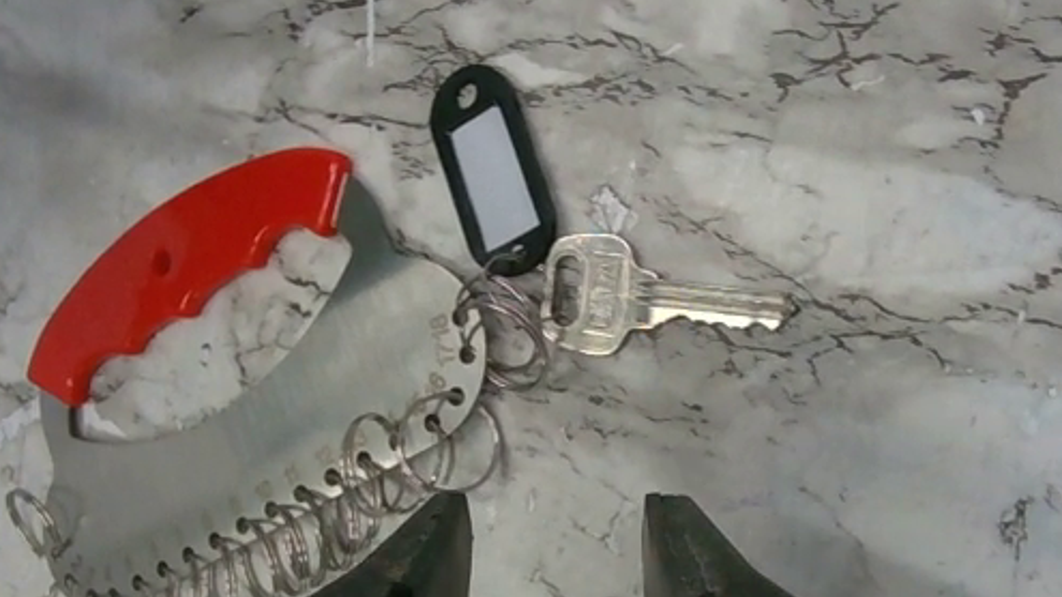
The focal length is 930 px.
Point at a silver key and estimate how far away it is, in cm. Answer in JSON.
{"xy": [623, 299], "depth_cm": 19.4}
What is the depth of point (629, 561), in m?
0.195
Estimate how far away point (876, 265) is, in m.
0.175
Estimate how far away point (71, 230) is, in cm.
25.5
